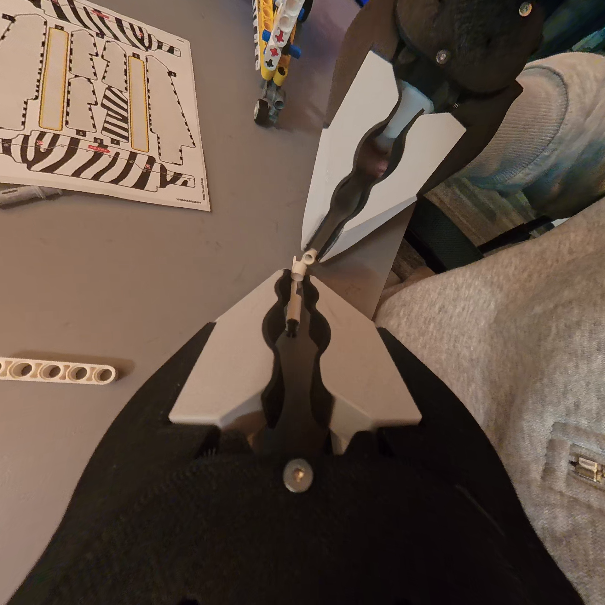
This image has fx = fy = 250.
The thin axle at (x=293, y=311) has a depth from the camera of 0.137m.
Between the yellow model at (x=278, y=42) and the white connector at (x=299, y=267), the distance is 0.118m.
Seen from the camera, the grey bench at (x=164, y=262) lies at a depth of 0.131m.
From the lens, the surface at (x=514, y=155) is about 0.218m away.
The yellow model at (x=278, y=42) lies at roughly 0.133m from the camera.
